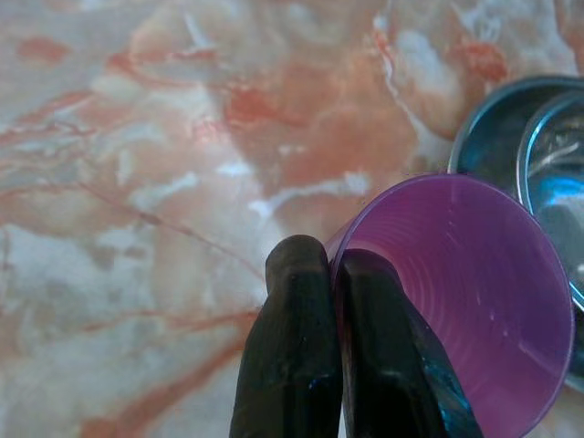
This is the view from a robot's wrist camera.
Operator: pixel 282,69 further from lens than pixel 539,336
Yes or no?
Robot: Yes
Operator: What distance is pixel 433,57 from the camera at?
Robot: Approximately 10.5in
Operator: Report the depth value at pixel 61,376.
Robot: Approximately 6.6in
